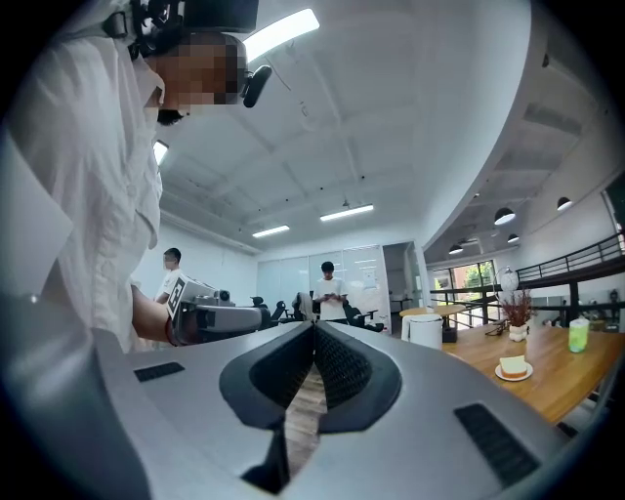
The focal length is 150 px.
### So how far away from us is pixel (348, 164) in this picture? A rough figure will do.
115 in

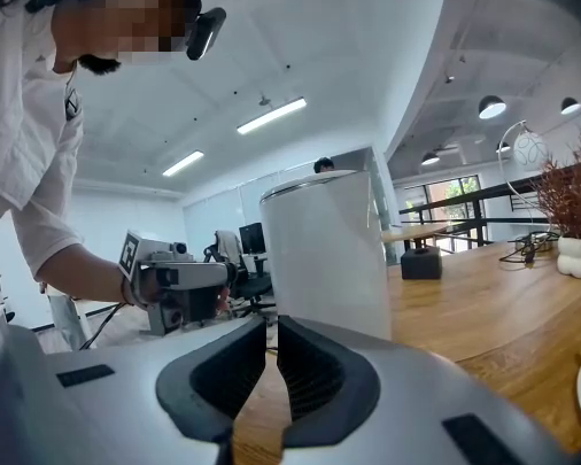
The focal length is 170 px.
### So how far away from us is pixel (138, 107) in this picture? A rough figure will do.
80 in

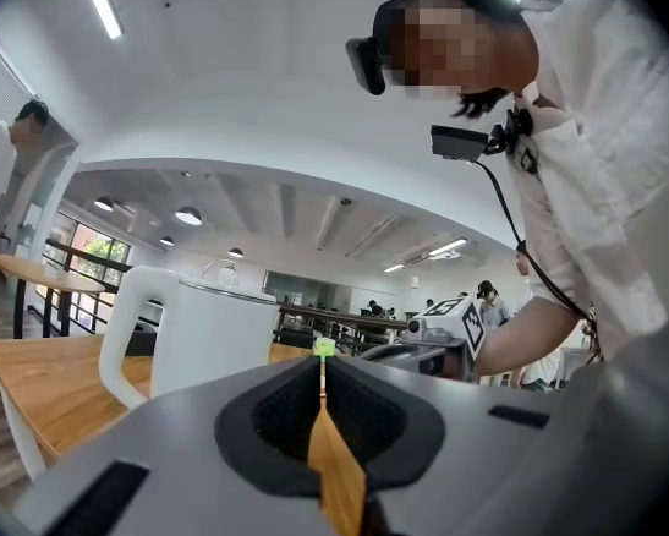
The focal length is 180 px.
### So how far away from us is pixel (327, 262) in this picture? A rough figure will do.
245 in

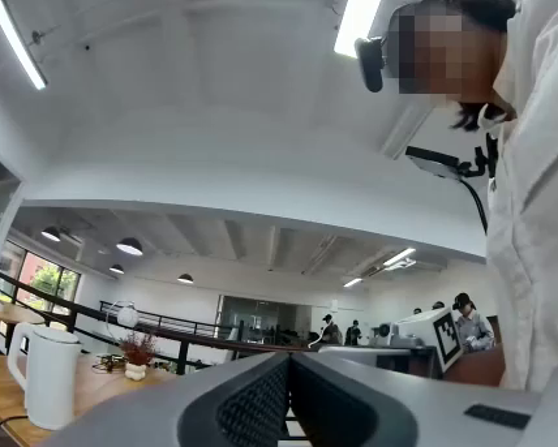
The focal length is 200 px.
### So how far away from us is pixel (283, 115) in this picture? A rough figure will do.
99 in

